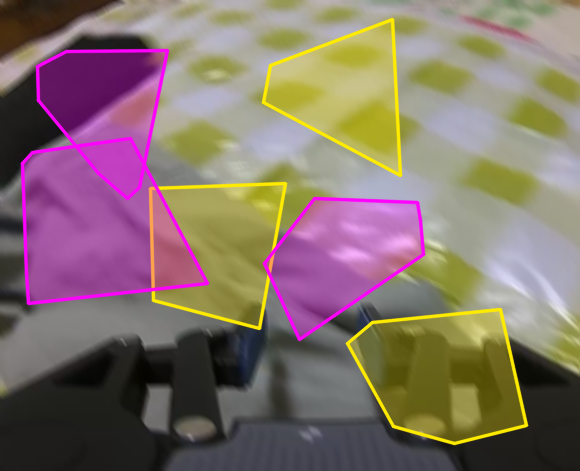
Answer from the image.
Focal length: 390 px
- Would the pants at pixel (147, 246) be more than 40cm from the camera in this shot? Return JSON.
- {"result": false}
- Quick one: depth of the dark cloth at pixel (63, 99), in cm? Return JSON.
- {"result_cm": 37.2}
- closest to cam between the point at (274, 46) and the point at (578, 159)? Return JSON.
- {"result": "point at (578, 159)"}
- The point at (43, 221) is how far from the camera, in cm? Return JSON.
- {"result_cm": 23.8}
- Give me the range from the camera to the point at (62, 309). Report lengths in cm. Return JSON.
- {"result_cm": 18.7}
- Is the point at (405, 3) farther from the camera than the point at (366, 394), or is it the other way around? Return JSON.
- {"result": "point at (405, 3)"}
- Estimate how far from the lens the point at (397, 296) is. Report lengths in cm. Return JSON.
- {"result_cm": 16.8}
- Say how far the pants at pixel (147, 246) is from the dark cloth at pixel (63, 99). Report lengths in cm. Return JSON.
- {"result_cm": 30.1}
